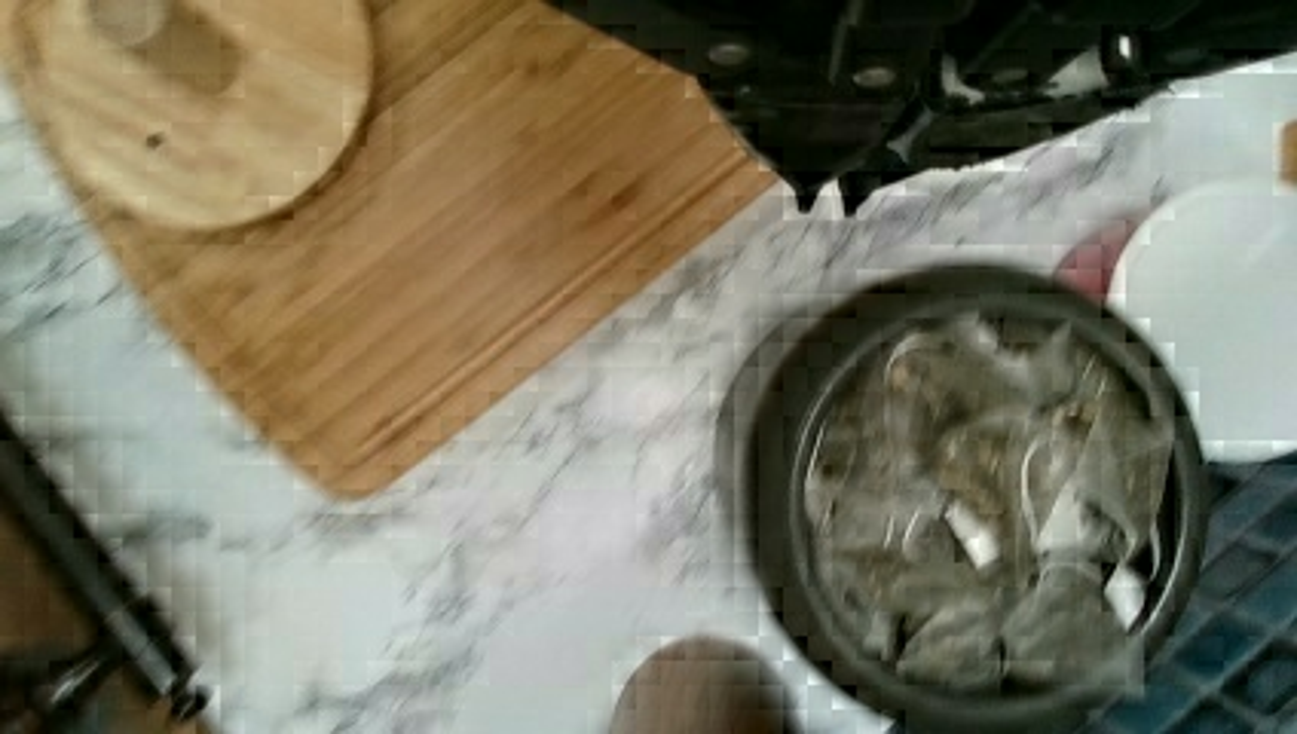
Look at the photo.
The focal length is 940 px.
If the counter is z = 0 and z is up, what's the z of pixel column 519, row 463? 0.0 cm
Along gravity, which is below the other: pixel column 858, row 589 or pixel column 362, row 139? Pixel column 362, row 139
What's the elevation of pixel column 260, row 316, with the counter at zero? 1.7 cm
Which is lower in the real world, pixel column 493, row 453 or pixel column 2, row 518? Pixel column 493, row 453
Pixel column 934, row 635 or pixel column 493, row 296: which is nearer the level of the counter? Pixel column 493, row 296
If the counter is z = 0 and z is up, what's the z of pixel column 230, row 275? 1.7 cm
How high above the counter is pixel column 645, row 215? 1.6 cm
